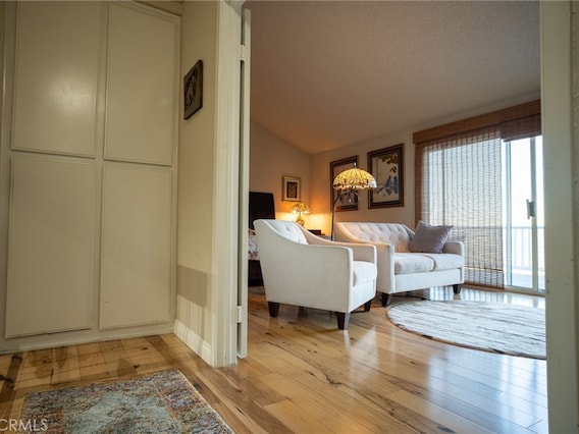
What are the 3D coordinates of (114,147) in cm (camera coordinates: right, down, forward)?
(-114, -45, 215)

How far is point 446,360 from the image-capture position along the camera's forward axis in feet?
6.09

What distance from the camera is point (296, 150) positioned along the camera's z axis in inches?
276

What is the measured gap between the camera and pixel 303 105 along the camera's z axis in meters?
5.45

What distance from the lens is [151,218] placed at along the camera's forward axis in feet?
7.41

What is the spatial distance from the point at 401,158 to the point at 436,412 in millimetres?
4553

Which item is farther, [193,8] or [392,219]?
[392,219]

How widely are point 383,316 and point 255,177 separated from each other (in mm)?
4166

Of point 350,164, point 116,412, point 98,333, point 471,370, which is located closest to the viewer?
point 116,412

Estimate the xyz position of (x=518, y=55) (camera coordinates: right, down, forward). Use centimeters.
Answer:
(230, -163, 351)

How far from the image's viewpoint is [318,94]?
5.02 m

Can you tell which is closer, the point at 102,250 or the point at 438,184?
the point at 102,250

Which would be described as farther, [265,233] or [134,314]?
[265,233]

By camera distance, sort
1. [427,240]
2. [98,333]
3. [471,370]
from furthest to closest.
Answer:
[427,240], [98,333], [471,370]

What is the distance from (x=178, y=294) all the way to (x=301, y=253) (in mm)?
920

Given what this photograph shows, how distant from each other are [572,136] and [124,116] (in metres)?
2.31

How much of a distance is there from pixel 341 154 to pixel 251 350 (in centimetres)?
505

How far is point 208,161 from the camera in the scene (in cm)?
186

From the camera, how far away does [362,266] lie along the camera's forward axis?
2665mm

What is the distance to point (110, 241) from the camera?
6.92 feet

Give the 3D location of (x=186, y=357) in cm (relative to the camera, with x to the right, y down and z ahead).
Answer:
(-56, 76, 182)

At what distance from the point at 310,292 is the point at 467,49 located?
3.01 m

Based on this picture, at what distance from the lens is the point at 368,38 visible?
372 centimetres
